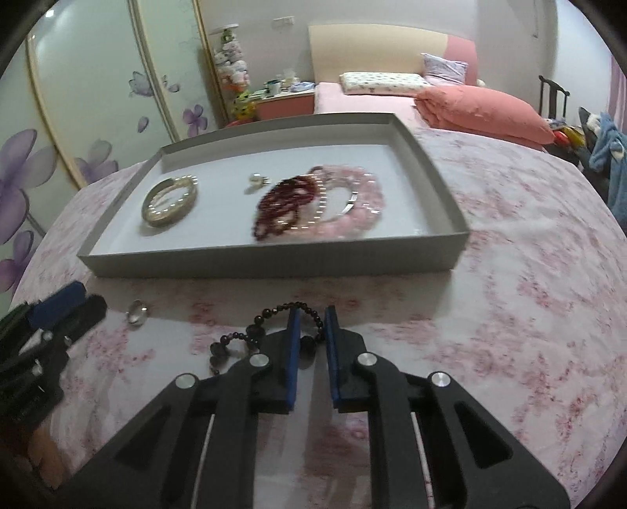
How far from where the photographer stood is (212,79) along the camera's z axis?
1551mm

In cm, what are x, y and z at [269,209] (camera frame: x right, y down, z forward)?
(-3.3, -3.5, 17.8)

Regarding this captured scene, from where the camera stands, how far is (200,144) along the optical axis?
27.5 cm

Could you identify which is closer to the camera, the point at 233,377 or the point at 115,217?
the point at 233,377

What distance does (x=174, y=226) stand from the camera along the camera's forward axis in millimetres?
200

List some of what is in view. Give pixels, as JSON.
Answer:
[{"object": "black bead bracelet", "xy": [274, 320]}]

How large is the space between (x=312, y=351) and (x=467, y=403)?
0.267 ft

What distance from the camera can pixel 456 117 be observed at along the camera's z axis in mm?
765

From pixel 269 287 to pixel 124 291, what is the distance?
135 millimetres

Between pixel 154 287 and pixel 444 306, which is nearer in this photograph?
pixel 444 306

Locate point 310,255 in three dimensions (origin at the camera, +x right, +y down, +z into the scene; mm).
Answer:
(-1, 0, 128)

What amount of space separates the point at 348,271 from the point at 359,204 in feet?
0.190

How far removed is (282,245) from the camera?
0.399ft

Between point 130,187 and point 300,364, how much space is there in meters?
0.284

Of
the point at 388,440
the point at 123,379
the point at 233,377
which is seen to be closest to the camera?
the point at 388,440

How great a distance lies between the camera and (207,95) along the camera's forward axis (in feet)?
5.052

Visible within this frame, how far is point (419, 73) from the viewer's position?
1.437 m

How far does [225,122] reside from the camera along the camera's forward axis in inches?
74.24
